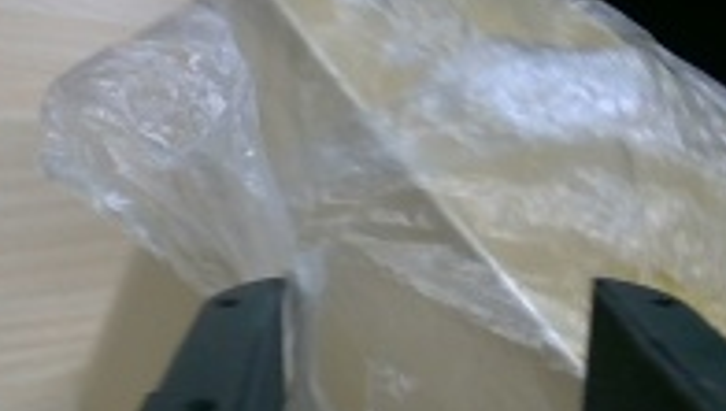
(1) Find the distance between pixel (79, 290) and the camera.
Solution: 0.267 meters.
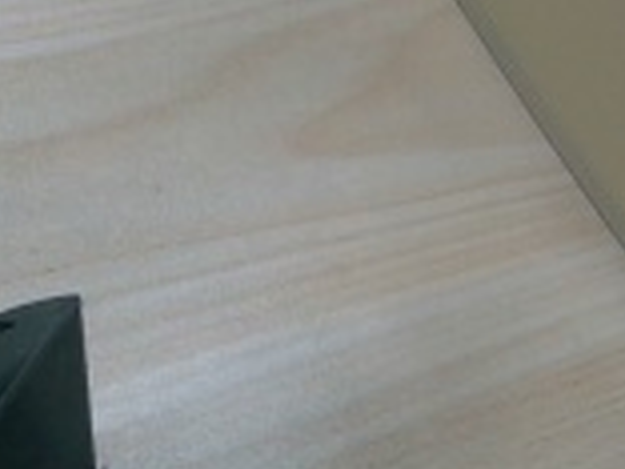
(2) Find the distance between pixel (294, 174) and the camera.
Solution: 0.153 meters.
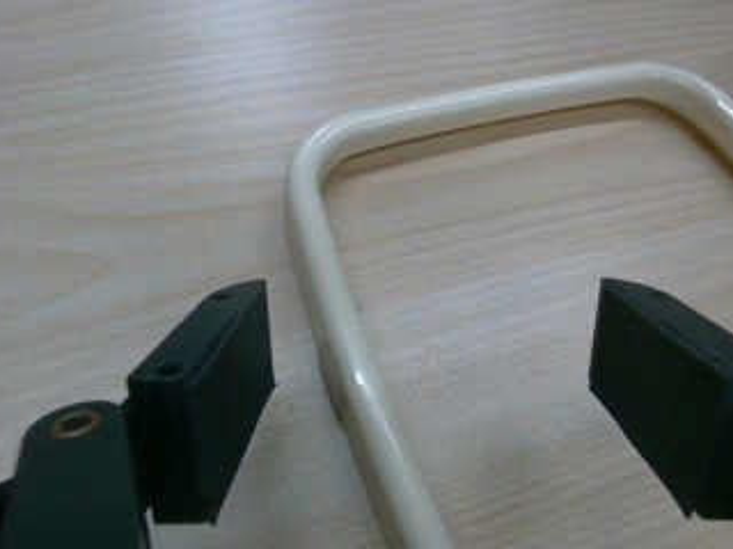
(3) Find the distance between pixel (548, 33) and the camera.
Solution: 0.203 meters.
